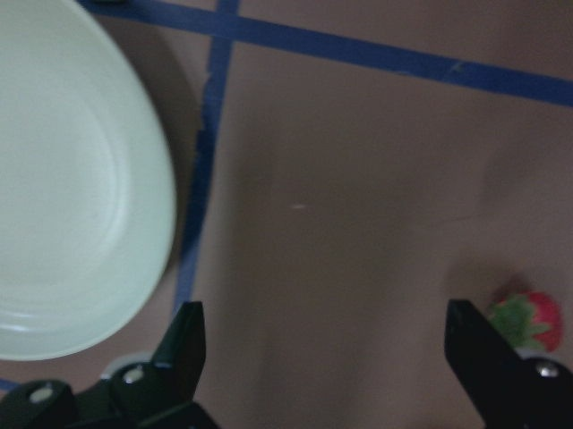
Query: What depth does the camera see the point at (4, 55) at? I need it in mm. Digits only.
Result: 187
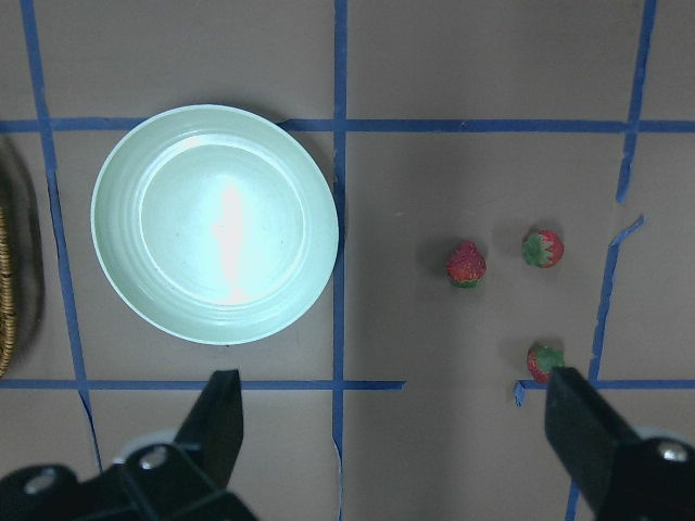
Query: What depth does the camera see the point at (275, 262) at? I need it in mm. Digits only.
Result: 435
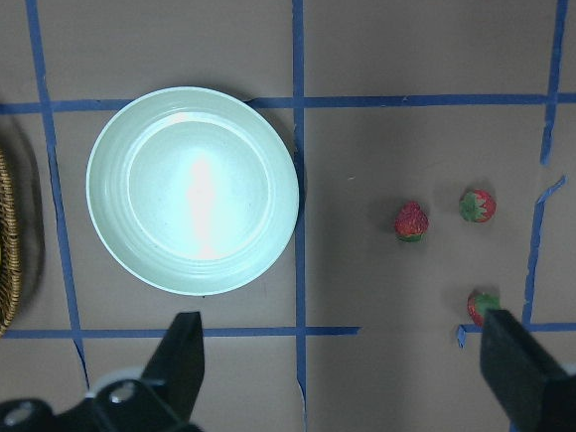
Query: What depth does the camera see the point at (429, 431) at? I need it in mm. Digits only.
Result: 522
